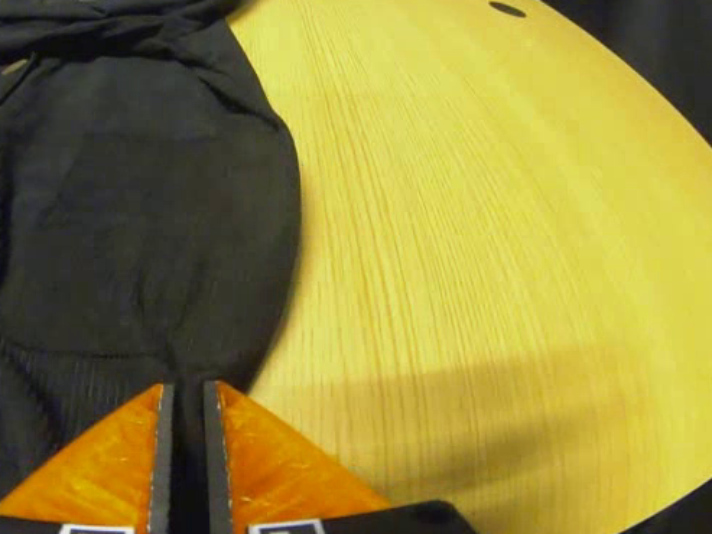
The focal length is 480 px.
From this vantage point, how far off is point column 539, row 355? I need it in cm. 19.4 cm
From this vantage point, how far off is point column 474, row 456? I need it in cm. 15.9 cm
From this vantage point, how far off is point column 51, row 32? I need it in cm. 25.7 cm
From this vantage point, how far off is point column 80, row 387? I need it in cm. 13.5 cm
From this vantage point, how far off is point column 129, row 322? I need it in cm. 15.7 cm
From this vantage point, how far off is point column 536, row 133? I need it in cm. 32.1 cm
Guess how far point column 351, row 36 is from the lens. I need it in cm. 37.7 cm
